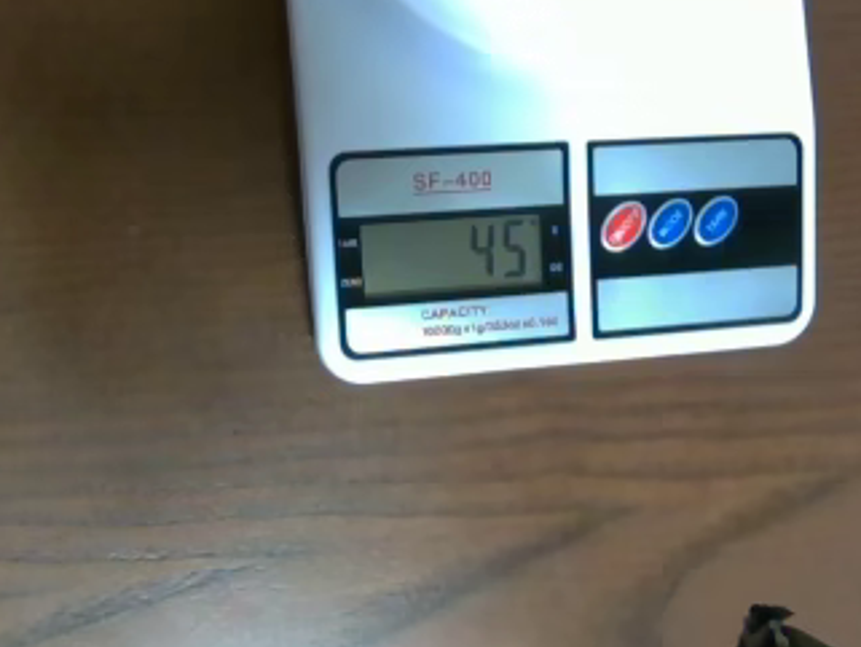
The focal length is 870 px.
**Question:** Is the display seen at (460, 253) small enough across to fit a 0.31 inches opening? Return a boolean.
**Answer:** False

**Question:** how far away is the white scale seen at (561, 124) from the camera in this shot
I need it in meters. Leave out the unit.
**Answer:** 0.241

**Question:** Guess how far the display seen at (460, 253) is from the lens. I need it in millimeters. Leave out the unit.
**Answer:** 240

